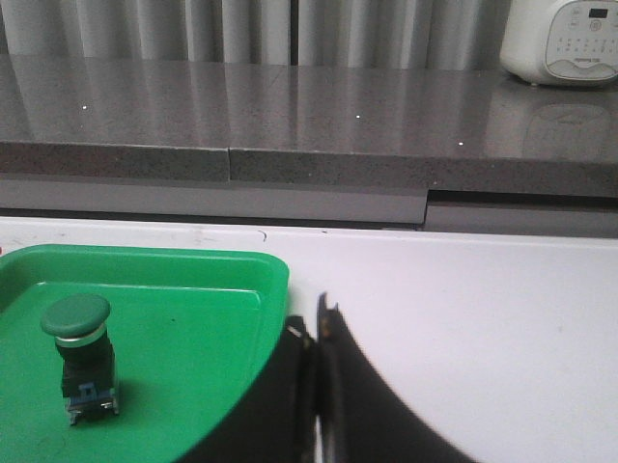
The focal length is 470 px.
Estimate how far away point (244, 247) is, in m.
0.51
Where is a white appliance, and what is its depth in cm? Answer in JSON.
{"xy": [561, 42], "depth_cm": 81.5}
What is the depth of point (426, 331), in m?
0.39
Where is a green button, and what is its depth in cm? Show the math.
Pixel: (75, 315)
Edges: (42, 315), (107, 315)
Size in pixels = 107 - 42 = 65 px
Actual size: about 3.7 cm
Depth = focal length * actual size / size in pixels = 470 * 3.7 / 65 = 26.8 cm
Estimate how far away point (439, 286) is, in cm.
45.2
